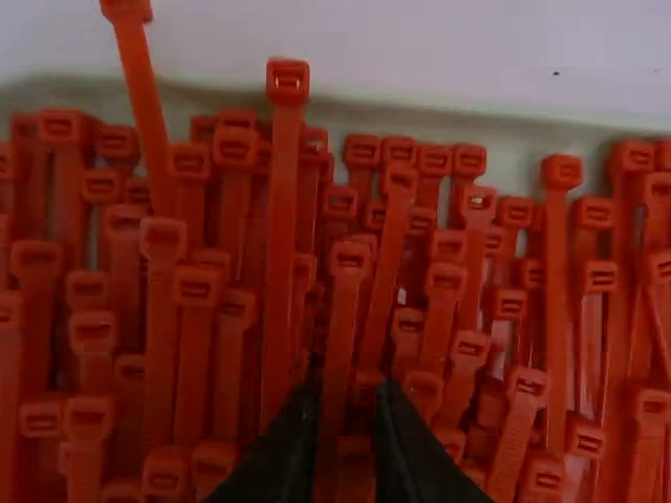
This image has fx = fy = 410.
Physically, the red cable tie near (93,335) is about 0.7 inches in length.
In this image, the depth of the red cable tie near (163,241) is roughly 3.3 inches.
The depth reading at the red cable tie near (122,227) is 3.7 inches.
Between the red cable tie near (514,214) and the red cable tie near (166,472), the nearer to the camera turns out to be the red cable tie near (166,472).
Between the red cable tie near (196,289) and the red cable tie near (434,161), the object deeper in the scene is the red cable tie near (434,161).
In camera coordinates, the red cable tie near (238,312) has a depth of 3.6 inches.
